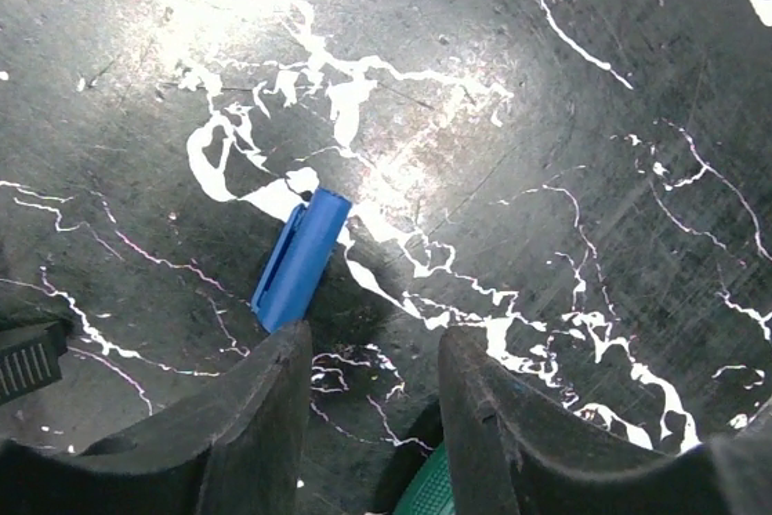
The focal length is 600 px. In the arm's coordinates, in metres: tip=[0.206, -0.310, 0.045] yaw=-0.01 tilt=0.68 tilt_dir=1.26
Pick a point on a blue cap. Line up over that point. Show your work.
Blue cap: at (300, 256)
Going straight down, the gripper lands at: (351, 299)
Offset right in the image ≈ -0.015 m
Offset up in the image ≈ 0.016 m
Image right, in the arm's axes = (cos(yaw), sin(yaw)) = (cos(-0.01), sin(-0.01)) = (1.000, -0.010)
Image up, in the arm's axes = (-sin(yaw), cos(yaw)) = (0.010, 1.000)
Move = offset right * image right + offset up * image up = -0.015 * (1.000, -0.010) + 0.016 * (0.010, 1.000) = (-0.015, 0.016) m
Goal = tip + move = (0.206, -0.310) + (-0.015, 0.016) = (0.191, -0.294) m
Length of the move = sqrt((-0.015)^2 + 0.016^2) = 0.022 m
Lined up before the move (within 0.02 m)? 0.022 >= 0.02, so no
